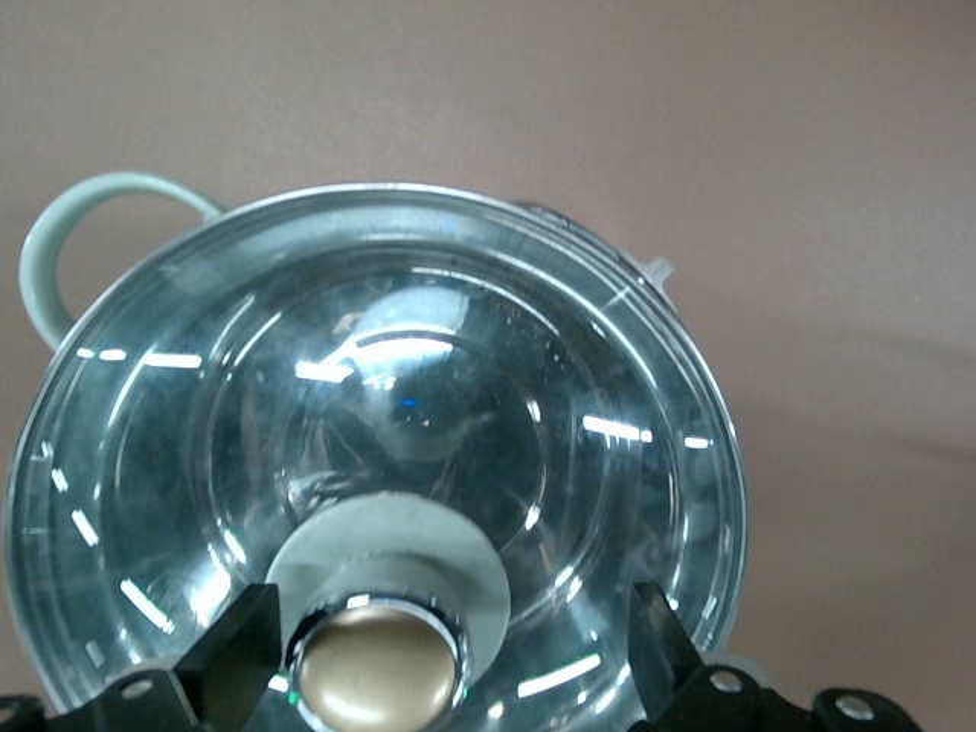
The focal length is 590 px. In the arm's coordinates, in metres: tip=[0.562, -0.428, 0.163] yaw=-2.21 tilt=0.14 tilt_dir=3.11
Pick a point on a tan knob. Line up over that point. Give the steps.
Tan knob: pixel (377, 671)
Going straight down, the gripper lands at: (455, 596)
Error right in the image ≈ -0.020 m
Error up in the image ≈ -0.006 m
Image right, in the arm's axes = (cos(yaw), sin(yaw)) = (cos(-2.21), sin(-2.21)) = (-0.597, -0.803)
Image up, in the arm's axes = (-sin(yaw), cos(yaw)) = (0.803, -0.597)
Move = error right × image right + error up × image up = -0.020 × (-0.597, -0.803) + (-0.006) × (0.803, -0.597) = (0.007, 0.020) m
Target = tip + move = (0.562, -0.428) + (0.007, 0.020) = (0.569, -0.408) m
Distance to move = √(0.007² + 0.020²) = 0.021 m
Lined up already (within 0.02 m)? 0.021 ≥ 0.02, so no
